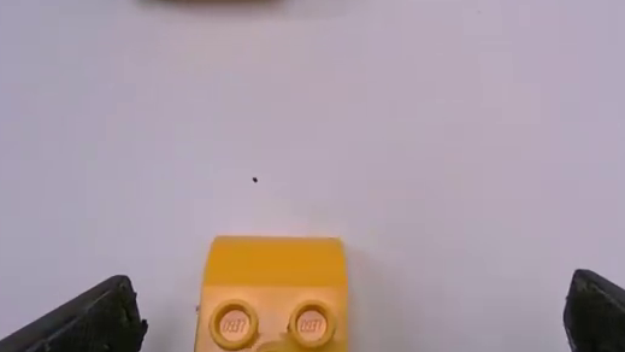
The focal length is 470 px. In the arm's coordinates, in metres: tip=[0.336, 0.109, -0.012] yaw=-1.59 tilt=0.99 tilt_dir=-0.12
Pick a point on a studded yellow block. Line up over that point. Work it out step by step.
Studded yellow block: pixel (271, 335)
Spot straight below the gripper: (349, 305)
Error right in the image ≈ -0.016 m
Error up in the image ≈ -0.006 m
Image right, in the arm's axes = (cos(yaw), sin(yaw)) = (cos(-1.59), sin(-1.59)) = (-0.019, -1.000)
Image up, in the arm's axes = (-sin(yaw), cos(yaw)) = (1.000, -0.019)
Move = error right × image right + error up × image up = -0.016 × (-0.019, -1.000) + (-0.006) × (1.000, -0.019) = (-0.006, 0.016) m
Goal = tip + move = (0.336, 0.109) + (-0.006, 0.016) = (0.330, 0.125) m
Distance to move = √((-0.006)² + 0.016²) = 0.017 m
Already lined up (within 0.02 m)? 0.017 < 0.02, so yes
